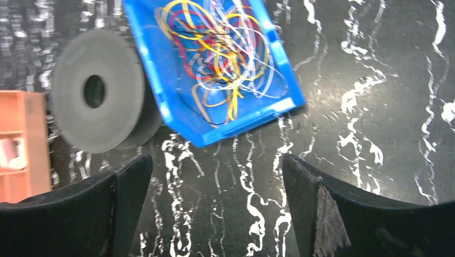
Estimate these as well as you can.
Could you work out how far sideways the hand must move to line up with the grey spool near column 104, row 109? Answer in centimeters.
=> Left: 18.3 centimeters
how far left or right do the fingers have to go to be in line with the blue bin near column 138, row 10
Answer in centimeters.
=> Left: 10.4 centimeters
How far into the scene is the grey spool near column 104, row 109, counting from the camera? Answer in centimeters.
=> 36.3 centimeters
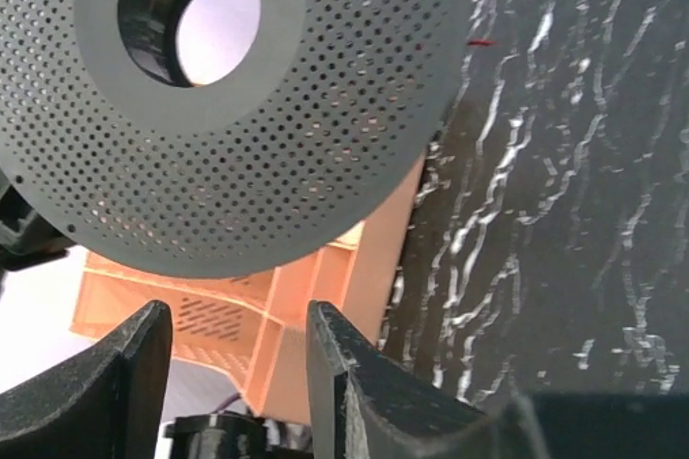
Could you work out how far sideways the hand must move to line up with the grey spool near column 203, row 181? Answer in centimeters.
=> Left: 1.4 centimeters
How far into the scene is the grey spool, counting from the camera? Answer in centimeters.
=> 21.7 centimeters
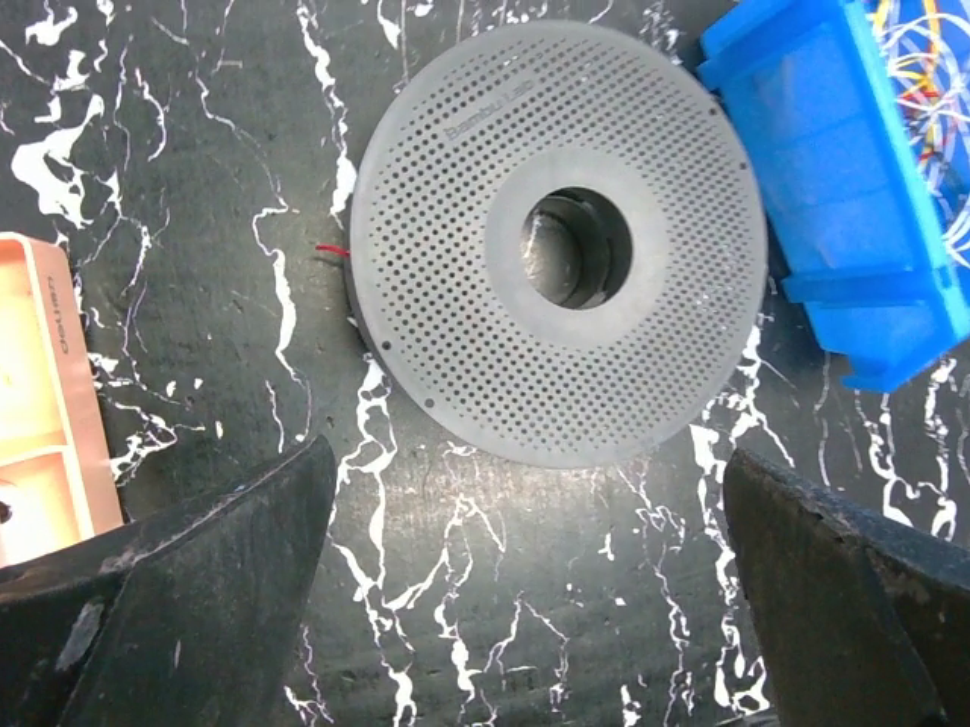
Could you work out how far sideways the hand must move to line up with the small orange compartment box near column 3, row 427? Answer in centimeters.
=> Left: 22.5 centimeters
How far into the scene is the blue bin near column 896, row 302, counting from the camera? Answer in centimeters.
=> 32.4 centimeters
